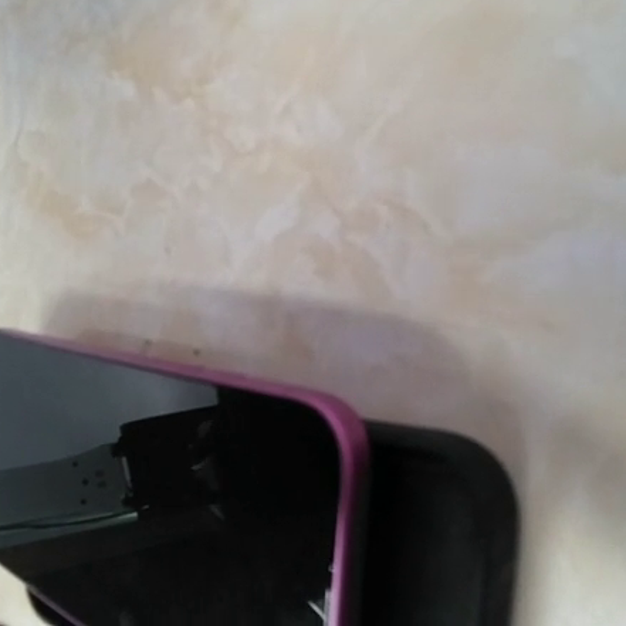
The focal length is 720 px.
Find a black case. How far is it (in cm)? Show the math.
Location: (442, 558)
Edge pixels: (368, 524), (519, 529)
Size in the image = √((519 − 368)² + (529 − 524)²) = 151 px
Real size ≈ 2.6 cm
Depth = focal length × real size ÷ size in the image = 720 × 2.6 ÷ 151 = 12.4 cm
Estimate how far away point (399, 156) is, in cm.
13.9
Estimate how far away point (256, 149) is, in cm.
16.4
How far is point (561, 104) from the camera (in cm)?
11.8
